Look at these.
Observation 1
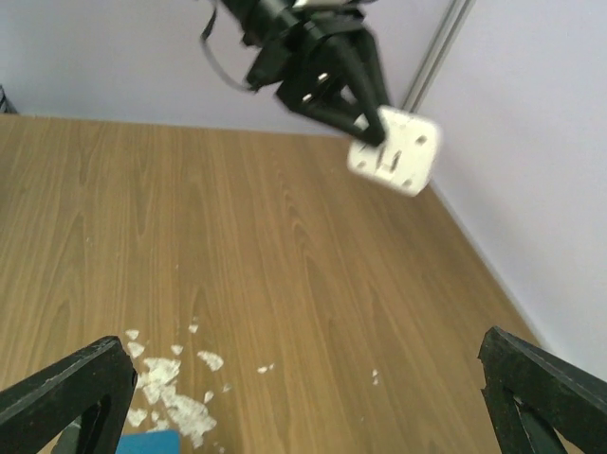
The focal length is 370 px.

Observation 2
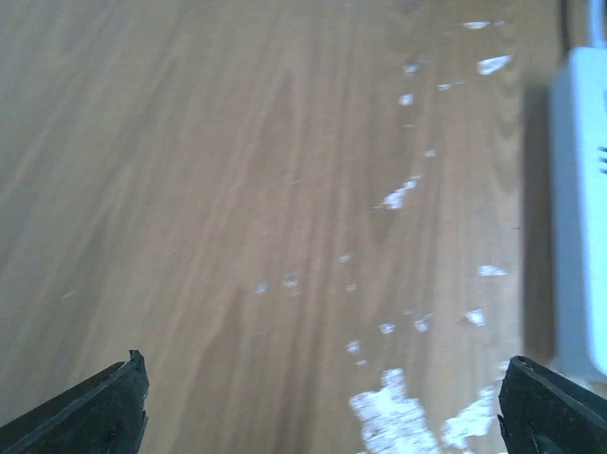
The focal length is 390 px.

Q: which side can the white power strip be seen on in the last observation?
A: Right
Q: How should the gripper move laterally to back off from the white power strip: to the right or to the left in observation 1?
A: Left
